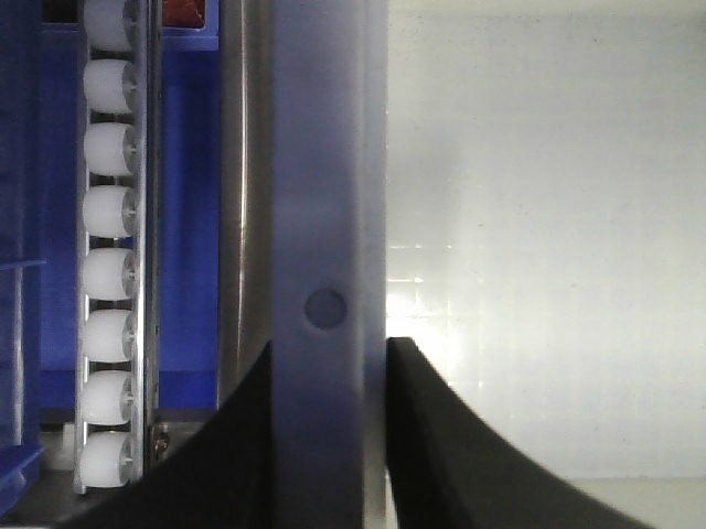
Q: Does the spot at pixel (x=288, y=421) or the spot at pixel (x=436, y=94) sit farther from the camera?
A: The spot at pixel (x=436, y=94)
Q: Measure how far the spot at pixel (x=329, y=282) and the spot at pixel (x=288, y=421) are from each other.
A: Approximately 2.3 cm
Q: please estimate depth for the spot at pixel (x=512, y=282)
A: Approximately 28.9 cm
